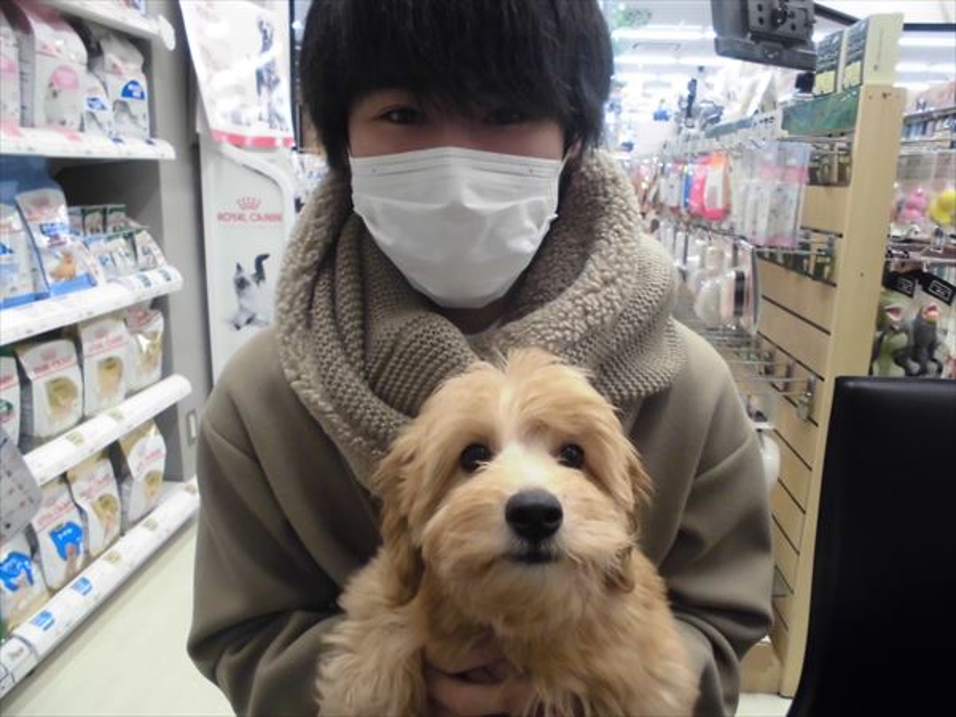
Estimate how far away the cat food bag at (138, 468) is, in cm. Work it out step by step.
Edges: (153, 421), (124, 529)
Actual size ≈ 36.5 cm
Size in pixels = √((153 - 124)² + (529 - 421)²) = 112 px
Focal length ≈ 720 px
Distance from the camera = focal length × actual size / size in pixels = 720 × 36.5 / 112 = 234.6 cm
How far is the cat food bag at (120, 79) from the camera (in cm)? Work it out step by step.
Edges: (112, 33), (128, 138)
Actual size ≈ 31.6 cm
Size in pixels = √((128 - 112)² + (138 - 33)²) = 106 px
Distance from the camera = focal length × actual size / size in pixels = 720 × 31.6 / 106 = 214.6 cm
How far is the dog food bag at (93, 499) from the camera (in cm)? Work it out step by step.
Edges: (86, 460), (110, 546)
Actual size ≈ 26.0 cm
Size in pixels = √((110 - 86)² + (546 - 460)²) = 89 px
Distance from the camera = focal length × actual size / size in pixels = 720 × 26.0 / 89 = 210.3 cm
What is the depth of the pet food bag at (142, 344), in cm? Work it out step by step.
Edges: (143, 305), (148, 387)
Actual size ≈ 25.8 cm
Size in pixels = √((148 - 143)² + (387 - 305)²) = 82 px
Distance from the camera = focal length × actual size / size in pixels = 720 × 25.8 / 82 = 226.5 cm
